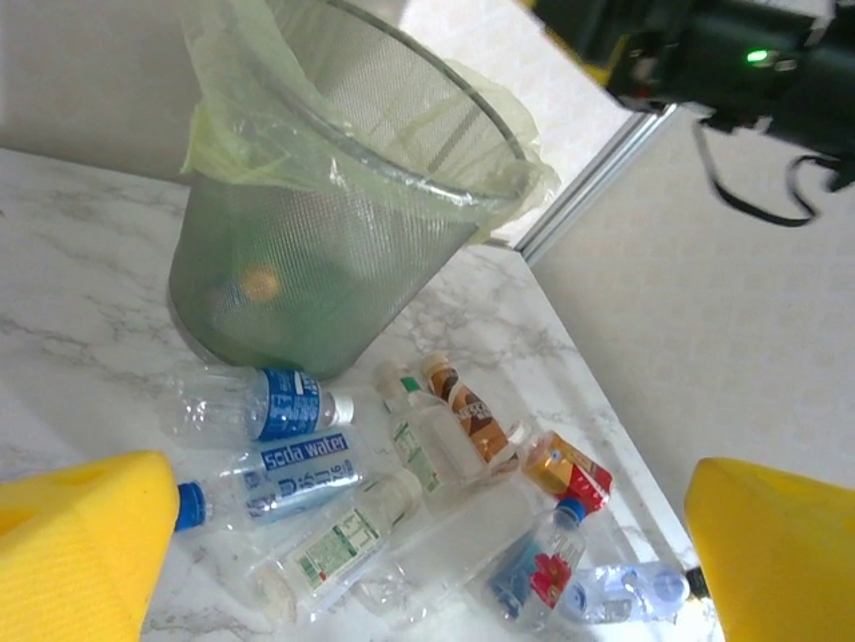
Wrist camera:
The side-to-side move that centers the gripper on the bottles seen at column 289, row 405 is one hundred twenty-one millimetres left.
The side-to-side move that centers the gripper on the bin seen at column 334, row 228 is sixty-nine millimetres left.
